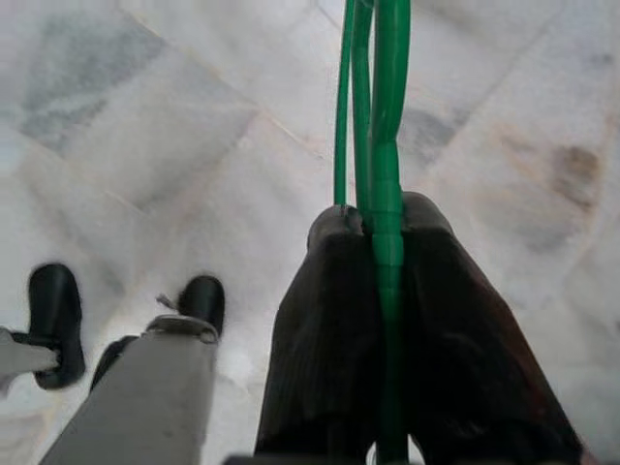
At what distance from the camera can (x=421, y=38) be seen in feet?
2.145

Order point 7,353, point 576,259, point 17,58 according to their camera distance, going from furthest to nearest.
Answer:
1. point 576,259
2. point 17,58
3. point 7,353

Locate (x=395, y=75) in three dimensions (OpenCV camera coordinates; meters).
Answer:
(0.014, -0.025, 0.066)

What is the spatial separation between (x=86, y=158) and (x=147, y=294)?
0.230 metres

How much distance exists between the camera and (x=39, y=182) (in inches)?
23.60

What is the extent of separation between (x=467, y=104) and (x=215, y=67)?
0.421m

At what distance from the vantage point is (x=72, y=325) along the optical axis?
594 millimetres

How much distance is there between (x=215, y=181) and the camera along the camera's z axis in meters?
0.623

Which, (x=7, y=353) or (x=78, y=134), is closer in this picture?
(x=7, y=353)

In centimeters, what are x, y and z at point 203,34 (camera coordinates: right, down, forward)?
(-17.0, -30.1, 61.8)

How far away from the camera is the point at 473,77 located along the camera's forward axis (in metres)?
0.666

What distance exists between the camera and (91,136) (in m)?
0.603

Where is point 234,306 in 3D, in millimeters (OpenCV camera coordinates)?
(-123, 131, 630)

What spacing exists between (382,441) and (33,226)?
69.6 centimetres

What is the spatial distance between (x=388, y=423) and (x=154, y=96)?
64.9 cm

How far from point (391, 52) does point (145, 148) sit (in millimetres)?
617

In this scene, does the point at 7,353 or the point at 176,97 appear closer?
the point at 7,353

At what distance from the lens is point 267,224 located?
634 mm

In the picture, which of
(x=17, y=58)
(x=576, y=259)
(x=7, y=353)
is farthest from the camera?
(x=576, y=259)

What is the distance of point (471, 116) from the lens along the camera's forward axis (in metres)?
0.666

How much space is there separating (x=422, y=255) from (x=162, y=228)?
61.1 centimetres

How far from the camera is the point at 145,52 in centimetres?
61.0
